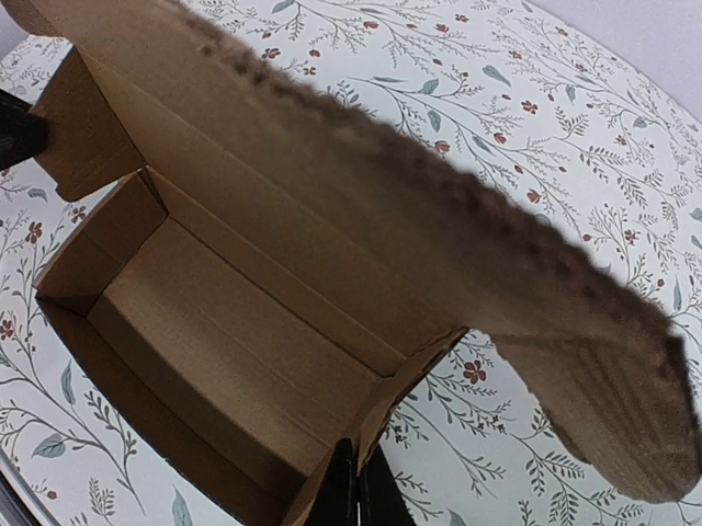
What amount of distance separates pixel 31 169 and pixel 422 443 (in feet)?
1.216

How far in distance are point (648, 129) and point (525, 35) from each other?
6.87 inches

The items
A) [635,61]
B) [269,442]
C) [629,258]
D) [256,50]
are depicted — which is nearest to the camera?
[269,442]

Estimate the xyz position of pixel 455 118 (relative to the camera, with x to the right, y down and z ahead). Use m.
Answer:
(0.082, -0.113, 0.275)

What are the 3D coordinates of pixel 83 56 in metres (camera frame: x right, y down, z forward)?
(-0.099, -0.075, 0.098)

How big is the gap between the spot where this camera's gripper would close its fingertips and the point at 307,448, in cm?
9.9

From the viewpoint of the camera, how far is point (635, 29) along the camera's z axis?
315 millimetres

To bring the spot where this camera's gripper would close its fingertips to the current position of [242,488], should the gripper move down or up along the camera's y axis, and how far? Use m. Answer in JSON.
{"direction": "down", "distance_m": 0.059}

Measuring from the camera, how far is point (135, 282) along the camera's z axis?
203 millimetres

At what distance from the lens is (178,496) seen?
16.4cm

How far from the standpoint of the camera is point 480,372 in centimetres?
20.3

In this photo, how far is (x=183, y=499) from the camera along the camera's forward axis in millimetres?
164

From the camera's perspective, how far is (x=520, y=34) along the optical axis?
33.9cm

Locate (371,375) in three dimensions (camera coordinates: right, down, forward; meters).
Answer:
(0.010, 0.061, 0.191)

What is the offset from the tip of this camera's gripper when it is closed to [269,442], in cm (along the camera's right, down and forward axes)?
(-4.5, 4.3, 8.4)

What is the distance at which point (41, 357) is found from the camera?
0.600ft

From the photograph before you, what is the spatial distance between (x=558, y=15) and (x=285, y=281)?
0.499 meters

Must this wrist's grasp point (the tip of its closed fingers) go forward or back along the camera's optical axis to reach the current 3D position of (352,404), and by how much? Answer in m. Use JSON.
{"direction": "forward", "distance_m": 0.092}

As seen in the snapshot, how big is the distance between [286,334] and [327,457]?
0.069m

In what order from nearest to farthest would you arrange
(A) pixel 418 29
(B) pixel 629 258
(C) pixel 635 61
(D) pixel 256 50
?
(B) pixel 629 258, (D) pixel 256 50, (A) pixel 418 29, (C) pixel 635 61

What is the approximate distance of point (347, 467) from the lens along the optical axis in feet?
0.250

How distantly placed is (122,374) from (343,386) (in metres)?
0.123

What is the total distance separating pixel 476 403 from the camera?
19.6 centimetres

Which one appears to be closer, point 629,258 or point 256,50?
point 629,258

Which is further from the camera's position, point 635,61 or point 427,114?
point 635,61

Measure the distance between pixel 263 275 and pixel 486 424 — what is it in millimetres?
149
